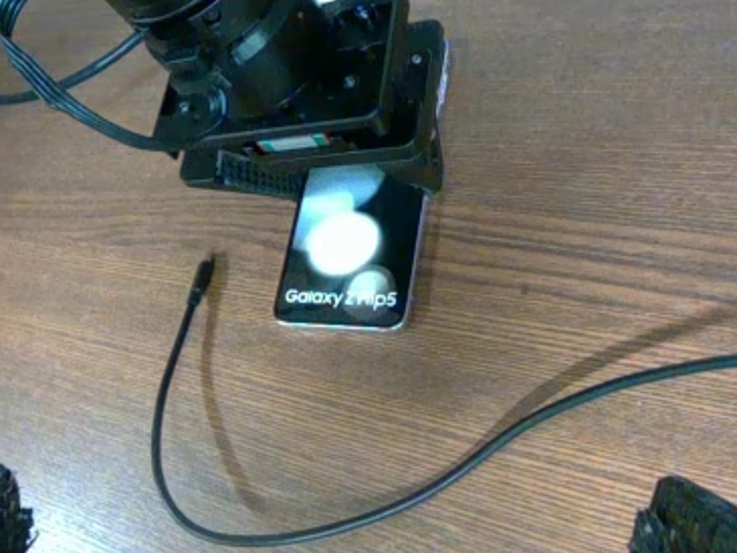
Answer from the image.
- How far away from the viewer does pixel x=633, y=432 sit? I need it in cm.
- About 25.2 centimeters.
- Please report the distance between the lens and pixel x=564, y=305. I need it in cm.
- About 28.0 centimeters.
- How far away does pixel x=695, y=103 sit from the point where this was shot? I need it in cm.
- The camera is 29.2 centimeters from pixel x=695, y=103.
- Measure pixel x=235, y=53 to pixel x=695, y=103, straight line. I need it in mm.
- Around 204 millimeters, point to point.
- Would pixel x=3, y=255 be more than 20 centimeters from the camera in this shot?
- yes
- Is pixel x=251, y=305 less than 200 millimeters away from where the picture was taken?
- no
